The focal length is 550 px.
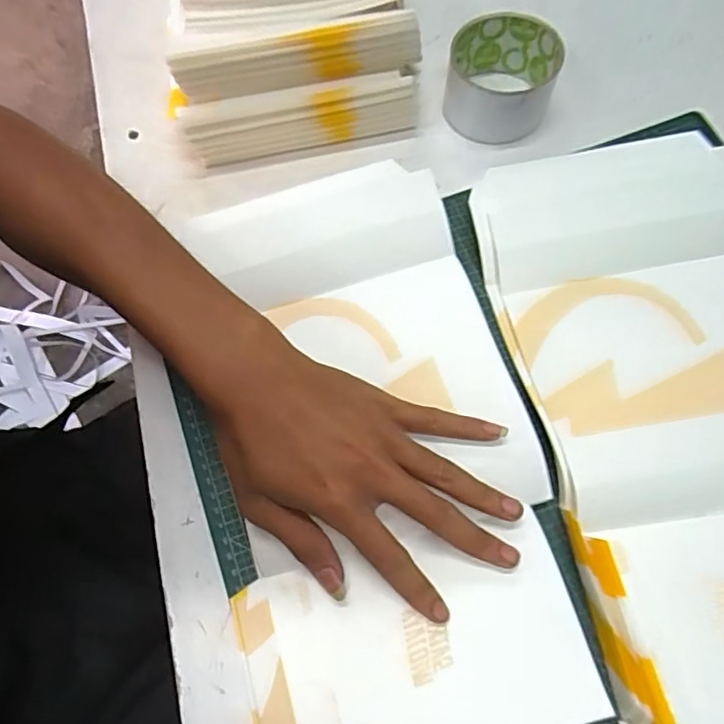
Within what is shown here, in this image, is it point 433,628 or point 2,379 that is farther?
point 2,379

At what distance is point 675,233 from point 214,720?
431mm

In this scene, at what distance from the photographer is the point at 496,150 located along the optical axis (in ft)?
1.532

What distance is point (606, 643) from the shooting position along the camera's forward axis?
0.288 metres

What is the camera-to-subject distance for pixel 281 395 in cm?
28.2

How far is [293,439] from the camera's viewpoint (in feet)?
0.908

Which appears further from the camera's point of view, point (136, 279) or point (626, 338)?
point (626, 338)

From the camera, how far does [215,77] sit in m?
0.413

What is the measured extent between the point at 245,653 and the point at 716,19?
25.40 inches

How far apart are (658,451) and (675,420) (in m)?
0.022

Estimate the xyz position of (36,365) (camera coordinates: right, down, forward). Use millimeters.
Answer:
(-693, 9, 1145)

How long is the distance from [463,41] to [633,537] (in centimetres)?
38.4

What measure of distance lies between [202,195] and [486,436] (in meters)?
0.317

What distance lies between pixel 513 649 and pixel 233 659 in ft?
0.515

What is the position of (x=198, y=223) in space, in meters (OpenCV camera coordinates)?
(-0.111, -0.091, 0.375)

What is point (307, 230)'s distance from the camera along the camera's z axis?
1.248 feet

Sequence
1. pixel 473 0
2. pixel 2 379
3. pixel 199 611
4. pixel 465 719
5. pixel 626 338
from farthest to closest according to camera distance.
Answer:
pixel 2 379 → pixel 473 0 → pixel 626 338 → pixel 199 611 → pixel 465 719

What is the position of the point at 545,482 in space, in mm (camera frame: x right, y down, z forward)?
(107, 72, 324)

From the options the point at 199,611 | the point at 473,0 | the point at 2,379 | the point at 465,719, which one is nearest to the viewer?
the point at 465,719

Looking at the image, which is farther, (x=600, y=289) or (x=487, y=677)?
(x=600, y=289)

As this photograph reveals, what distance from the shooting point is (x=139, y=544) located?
0.427m

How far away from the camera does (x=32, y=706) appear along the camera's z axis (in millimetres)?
337

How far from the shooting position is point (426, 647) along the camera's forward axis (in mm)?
287
